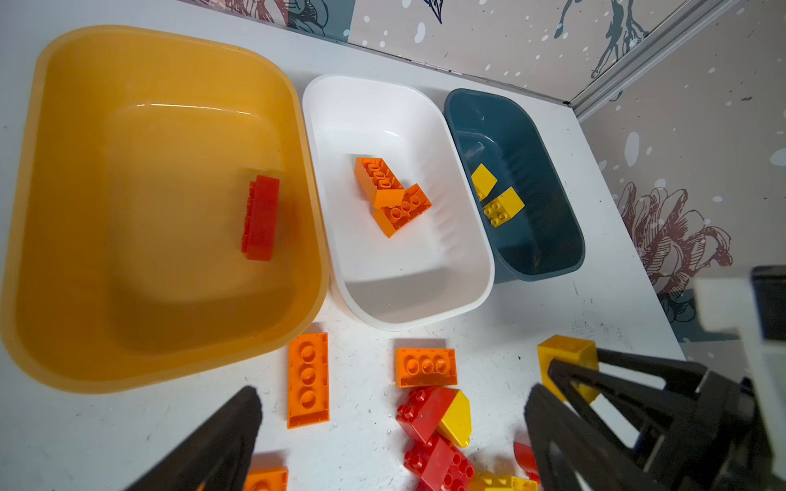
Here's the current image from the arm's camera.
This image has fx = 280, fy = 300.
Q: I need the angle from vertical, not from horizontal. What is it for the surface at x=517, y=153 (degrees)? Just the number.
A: 8
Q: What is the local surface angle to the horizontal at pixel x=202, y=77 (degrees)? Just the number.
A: 80
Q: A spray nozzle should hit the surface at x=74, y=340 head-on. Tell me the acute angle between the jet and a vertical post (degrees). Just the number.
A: 88
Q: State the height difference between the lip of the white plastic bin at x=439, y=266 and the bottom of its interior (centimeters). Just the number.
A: 6.2
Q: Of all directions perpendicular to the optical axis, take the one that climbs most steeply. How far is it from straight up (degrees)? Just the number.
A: 58
